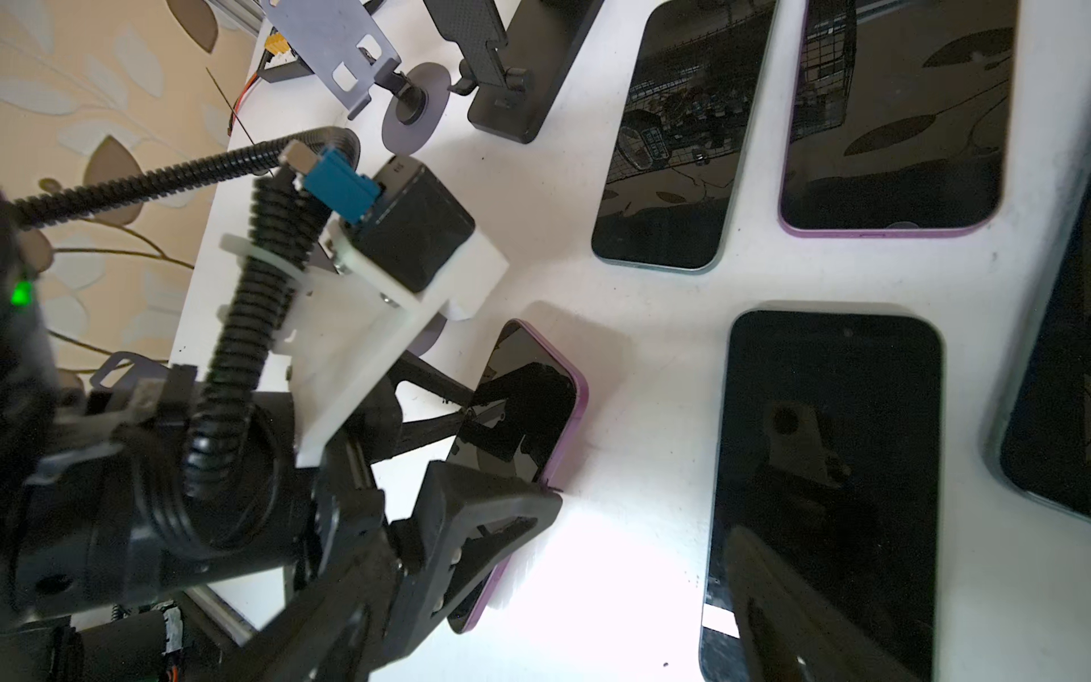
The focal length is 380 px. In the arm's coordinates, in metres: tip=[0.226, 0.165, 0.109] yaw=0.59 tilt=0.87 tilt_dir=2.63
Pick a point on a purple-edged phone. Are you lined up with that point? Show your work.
Purple-edged phone: pixel (528, 406)
Where the gripper would land, going straight down: (658, 500)
Offset right in the picture ≈ -0.052 m
Offset up in the picture ≈ 0.041 m
Picture right, in the arm's axes = (cos(yaw), sin(yaw)) = (cos(0.59), sin(0.59)) = (0.831, 0.556)
Picture up, in the arm's axes = (-sin(yaw), cos(yaw)) = (-0.556, 0.831)
Move = offset right × picture right + offset up × picture up = -0.052 × (0.831, 0.556) + 0.041 × (-0.556, 0.831) = (-0.066, 0.005) m
Goal = tip + move = (0.226, 0.165) + (-0.066, 0.005) = (0.160, 0.170) m
Distance to move = √((-0.066)² + 0.005²) = 0.066 m
Lined up (within 0.02 m)? 0.066 ≥ 0.02, so no
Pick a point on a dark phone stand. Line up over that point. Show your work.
Dark phone stand: pixel (528, 86)
Where the gripper would land, going straight down: (658, 500)
Offset right in the picture ≈ -0.059 m
Offset up in the picture ≈ 0.234 m
Picture right, in the arm's axes = (cos(yaw), sin(yaw)) = (cos(0.59), sin(0.59)) = (0.831, 0.556)
Picture up, in the arm's axes = (-sin(yaw), cos(yaw)) = (-0.556, 0.831)
Move = offset right × picture right + offset up × picture up = -0.059 × (0.831, 0.556) + 0.234 × (-0.556, 0.831) = (-0.179, 0.162) m
Goal = tip + move = (0.226, 0.165) + (-0.179, 0.162) = (0.047, 0.327) m
Distance to move = √((-0.179)² + 0.162²) = 0.241 m
Lined up already (within 0.02 m)? 0.241 ≥ 0.02, so no
